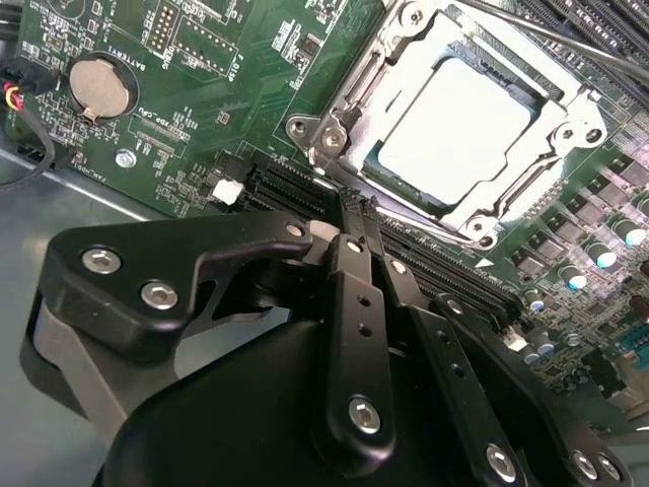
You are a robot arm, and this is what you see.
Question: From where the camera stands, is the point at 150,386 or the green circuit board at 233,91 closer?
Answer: the point at 150,386

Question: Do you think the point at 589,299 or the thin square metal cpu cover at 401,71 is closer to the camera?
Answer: the thin square metal cpu cover at 401,71

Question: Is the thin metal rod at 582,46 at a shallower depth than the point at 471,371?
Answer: no

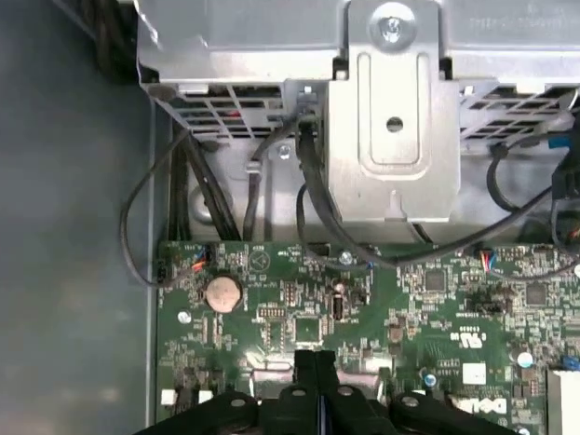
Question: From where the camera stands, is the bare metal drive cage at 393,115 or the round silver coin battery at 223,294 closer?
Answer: the bare metal drive cage

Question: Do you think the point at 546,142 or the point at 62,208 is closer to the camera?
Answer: the point at 62,208

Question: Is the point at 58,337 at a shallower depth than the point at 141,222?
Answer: yes

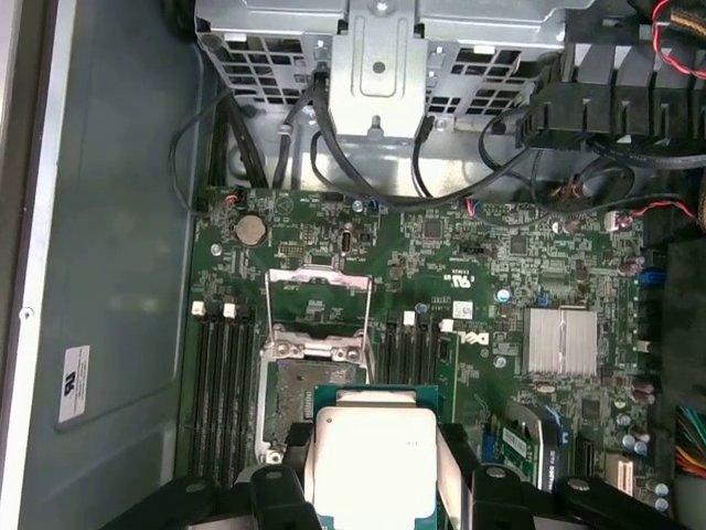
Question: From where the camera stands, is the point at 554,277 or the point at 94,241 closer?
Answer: the point at 94,241

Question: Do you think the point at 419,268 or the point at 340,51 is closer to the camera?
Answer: the point at 340,51

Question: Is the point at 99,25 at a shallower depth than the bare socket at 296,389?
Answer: yes

